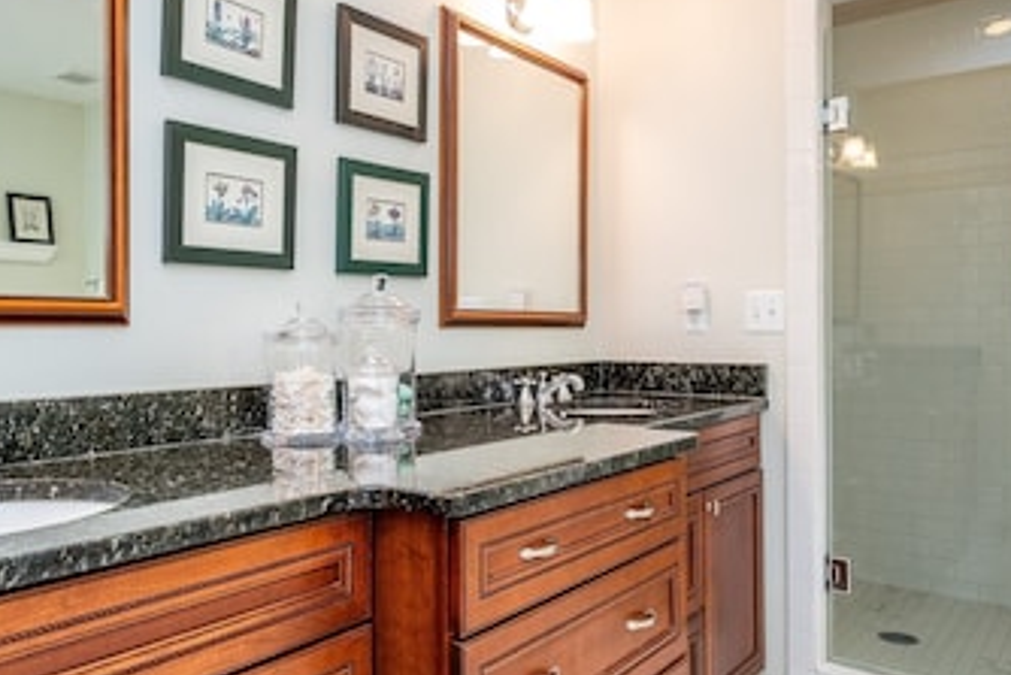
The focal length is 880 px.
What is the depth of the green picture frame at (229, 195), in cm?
180.7
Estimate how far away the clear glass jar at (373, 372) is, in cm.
195.8
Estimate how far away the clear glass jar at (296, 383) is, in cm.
170.7
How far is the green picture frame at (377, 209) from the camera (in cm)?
218.4
